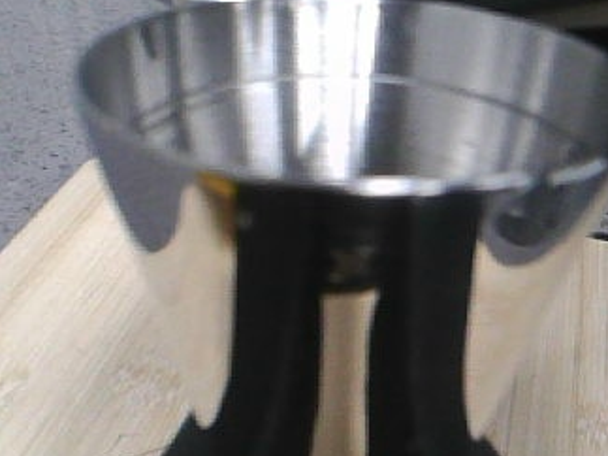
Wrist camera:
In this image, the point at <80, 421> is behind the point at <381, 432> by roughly 168 mm.
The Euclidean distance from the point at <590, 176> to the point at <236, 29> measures 50 mm.
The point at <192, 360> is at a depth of 76 mm.
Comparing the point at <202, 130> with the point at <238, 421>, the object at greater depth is the point at <202, 130>.
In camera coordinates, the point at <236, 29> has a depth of 101 mm.
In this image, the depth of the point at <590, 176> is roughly 63 mm.
